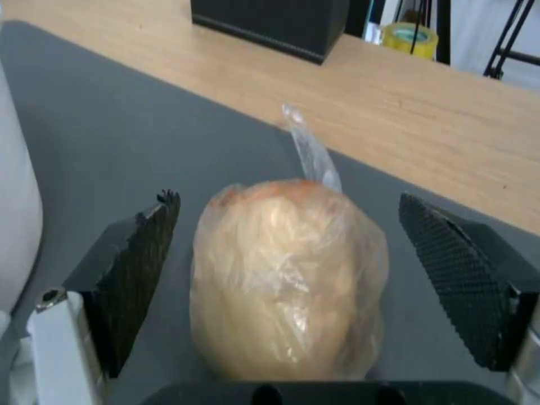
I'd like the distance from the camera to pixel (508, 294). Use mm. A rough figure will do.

72 millimeters

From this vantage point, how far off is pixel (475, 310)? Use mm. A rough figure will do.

83 millimeters

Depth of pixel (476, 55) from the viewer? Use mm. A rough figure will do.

2046 millimeters

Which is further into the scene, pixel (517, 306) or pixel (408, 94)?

Pixel (408, 94)

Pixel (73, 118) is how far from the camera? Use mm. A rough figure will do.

235 millimeters

